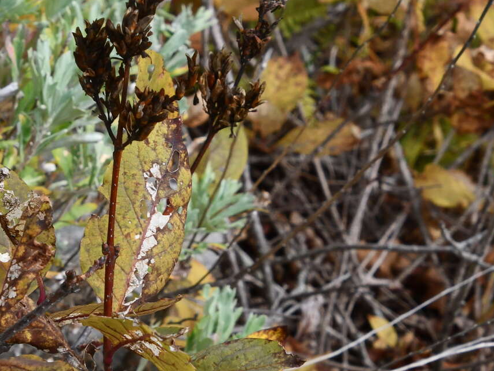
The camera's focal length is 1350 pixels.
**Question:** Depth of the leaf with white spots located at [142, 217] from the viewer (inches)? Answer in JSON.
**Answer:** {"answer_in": 18.0}

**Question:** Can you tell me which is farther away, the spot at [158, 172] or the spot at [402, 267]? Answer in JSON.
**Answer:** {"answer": "spot at [402, 267]"}

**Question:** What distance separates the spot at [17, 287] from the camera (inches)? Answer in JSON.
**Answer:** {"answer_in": 17.4}

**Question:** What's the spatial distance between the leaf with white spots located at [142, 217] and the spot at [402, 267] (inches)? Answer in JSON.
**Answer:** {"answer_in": 19.2}

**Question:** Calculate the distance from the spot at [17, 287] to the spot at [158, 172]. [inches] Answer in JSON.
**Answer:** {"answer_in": 2.4}

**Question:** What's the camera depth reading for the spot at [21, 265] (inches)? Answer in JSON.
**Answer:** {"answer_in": 17.3}

